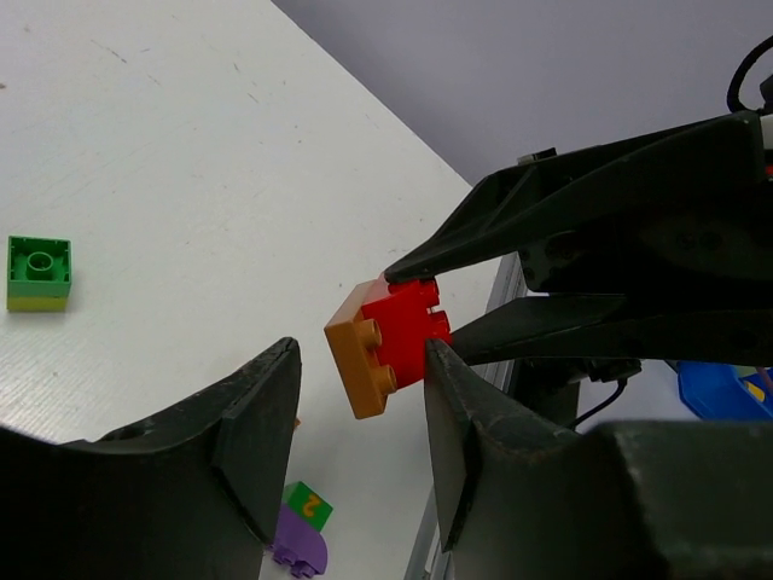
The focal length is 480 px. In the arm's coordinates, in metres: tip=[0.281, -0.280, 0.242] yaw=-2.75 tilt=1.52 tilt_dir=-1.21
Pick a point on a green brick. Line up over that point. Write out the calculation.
Green brick: at (39, 262)
Spot straight below the gripper: (360, 347)
Offset right in the picture ≈ -0.120 m
Offset up in the picture ≈ 0.113 m
Picture right, in the arm's axes = (cos(yaw), sin(yaw)) = (cos(-2.75), sin(-2.75)) = (-0.924, -0.382)
Picture up, in the arm's axes = (-sin(yaw), cos(yaw)) = (0.382, -0.924)
Move = offset right × picture right + offset up × picture up = -0.120 × (-0.924, -0.382) + 0.113 × (0.382, -0.924) = (0.154, -0.059) m
Goal = tip + move = (0.281, -0.280) + (0.154, -0.059) = (0.435, -0.339) m
Length of the move = √(0.154² + (-0.059)²) = 0.165 m
Lined up before moving (within 0.02 m)? 0.165 ≥ 0.02, so no
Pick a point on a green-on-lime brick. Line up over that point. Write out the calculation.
Green-on-lime brick: at (304, 502)
Spot straight below the gripper: (360, 347)
Offset right in the picture ≈ 0.082 m, ignoring height (the point only appears left of the landing spot because of the viewpoint)
Offset up in the picture ≈ 0.001 m
Picture right, in the arm's axes = (cos(yaw), sin(yaw)) = (cos(-2.75), sin(-2.75)) = (-0.924, -0.382)
Picture up, in the arm's axes = (-sin(yaw), cos(yaw)) = (0.382, -0.924)
Move = offset right × picture right + offset up × picture up = 0.082 × (-0.924, -0.382) + 0.001 × (0.382, -0.924) = (-0.075, -0.032) m
Goal = tip + move = (0.281, -0.280) + (-0.075, -0.032) = (0.206, -0.312) m
Length of the move = √((-0.075)² + (-0.032)²) = 0.082 m
Lined up before moving (within 0.02 m)? 0.082 ≥ 0.02, so no
